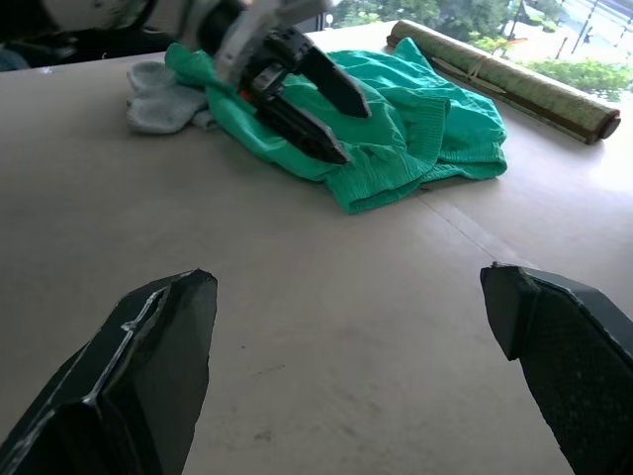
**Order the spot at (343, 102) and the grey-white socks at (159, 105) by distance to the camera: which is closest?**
The spot at (343, 102).

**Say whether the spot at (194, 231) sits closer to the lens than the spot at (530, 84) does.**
Yep.

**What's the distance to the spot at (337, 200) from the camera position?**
12.3 inches.

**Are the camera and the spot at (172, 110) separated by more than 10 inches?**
Yep.

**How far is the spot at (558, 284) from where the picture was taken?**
3.0 inches.

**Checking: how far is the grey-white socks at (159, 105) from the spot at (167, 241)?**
7.9 inches.

